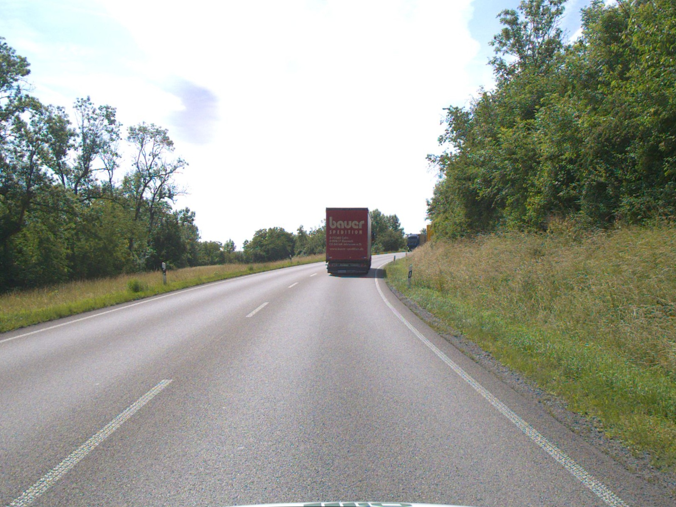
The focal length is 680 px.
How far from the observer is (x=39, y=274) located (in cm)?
6449

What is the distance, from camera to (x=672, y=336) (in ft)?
31.4

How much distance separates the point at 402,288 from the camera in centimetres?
2669

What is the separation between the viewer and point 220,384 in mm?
7784

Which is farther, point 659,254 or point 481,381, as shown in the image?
point 659,254

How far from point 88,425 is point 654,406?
5.51 m

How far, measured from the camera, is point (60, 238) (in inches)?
2466

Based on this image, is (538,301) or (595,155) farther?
(595,155)

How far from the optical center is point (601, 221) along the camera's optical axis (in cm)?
1810

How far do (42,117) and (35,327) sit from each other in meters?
46.2

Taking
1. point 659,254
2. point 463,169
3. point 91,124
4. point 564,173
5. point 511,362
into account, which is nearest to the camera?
point 511,362

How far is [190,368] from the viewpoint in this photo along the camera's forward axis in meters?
8.80

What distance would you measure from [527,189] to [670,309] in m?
15.7

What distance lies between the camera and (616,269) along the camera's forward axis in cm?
1315

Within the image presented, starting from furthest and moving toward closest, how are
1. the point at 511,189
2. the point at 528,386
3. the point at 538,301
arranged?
1. the point at 511,189
2. the point at 538,301
3. the point at 528,386

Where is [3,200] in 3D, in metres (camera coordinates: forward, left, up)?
(62.19, 30.84, 4.69)

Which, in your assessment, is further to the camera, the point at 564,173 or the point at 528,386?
the point at 564,173

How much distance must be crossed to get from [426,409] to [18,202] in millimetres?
56970

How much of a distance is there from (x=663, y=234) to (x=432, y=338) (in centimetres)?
436

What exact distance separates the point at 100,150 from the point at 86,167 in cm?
245

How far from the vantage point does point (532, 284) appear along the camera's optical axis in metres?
16.5

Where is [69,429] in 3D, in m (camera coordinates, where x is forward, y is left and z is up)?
(5.82, 2.31, -1.44)

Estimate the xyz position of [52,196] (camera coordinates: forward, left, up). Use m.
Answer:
(56.82, 24.04, 4.61)
